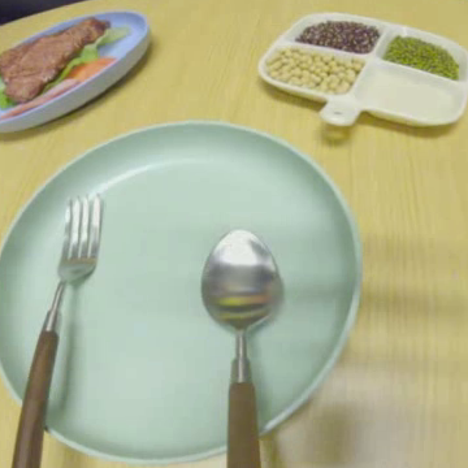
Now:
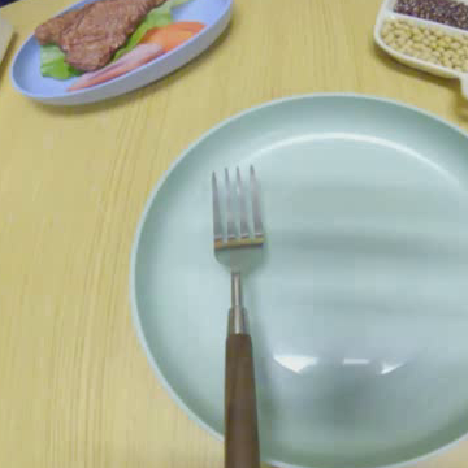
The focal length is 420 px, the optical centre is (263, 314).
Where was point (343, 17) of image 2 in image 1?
[250, 47]
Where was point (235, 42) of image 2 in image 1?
[145, 74]
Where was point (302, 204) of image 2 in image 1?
[142, 223]
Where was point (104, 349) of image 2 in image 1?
out of view
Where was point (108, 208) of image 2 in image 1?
[5, 223]
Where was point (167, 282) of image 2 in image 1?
[23, 285]
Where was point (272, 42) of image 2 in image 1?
[175, 76]
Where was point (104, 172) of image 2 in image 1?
[10, 192]
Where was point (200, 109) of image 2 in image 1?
[94, 139]
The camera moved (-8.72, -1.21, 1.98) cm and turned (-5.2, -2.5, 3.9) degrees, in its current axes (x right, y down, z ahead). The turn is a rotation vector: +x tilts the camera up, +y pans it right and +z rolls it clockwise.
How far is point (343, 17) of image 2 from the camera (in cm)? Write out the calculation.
Match in image 1: (250, 47)
Lens distortion: too large to triangulate
Depth ≈ 26.1 cm
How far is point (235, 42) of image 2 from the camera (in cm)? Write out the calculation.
Match in image 1: (145, 74)
Lens distortion: too large to triangulate
Depth ≈ 26.5 cm
